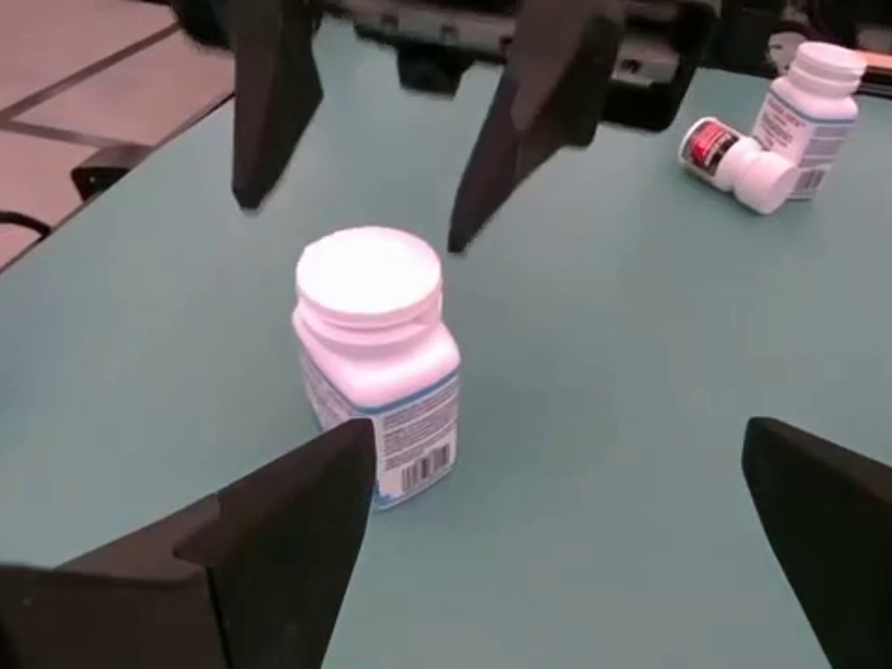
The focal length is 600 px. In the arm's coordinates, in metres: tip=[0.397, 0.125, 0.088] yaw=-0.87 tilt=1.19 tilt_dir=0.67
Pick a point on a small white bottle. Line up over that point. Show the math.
Small white bottle: pixel (723, 157)
Spot straight below the gripper: (511, 648)
Error right in the image ≈ 0.129 m
Error up in the image ≈ 0.273 m
Image right, in the arm's axes = (cos(yaw), sin(yaw)) = (cos(-0.87), sin(-0.87)) = (0.645, -0.764)
Image up, in the arm's axes = (-sin(yaw), cos(yaw)) = (0.764, 0.645)
Move = error right * image right + error up * image up = 0.129 * (0.645, -0.764) + 0.273 * (0.764, 0.645) = (0.292, 0.078) m
Target = tip + move = (0.397, 0.125) + (0.292, 0.078) = (0.689, 0.203) m
Length of the move = sqrt(0.292^2 + 0.078^2) = 0.302 m
Lined up before the move (within 0.02 m)? 0.302 >= 0.02, so no
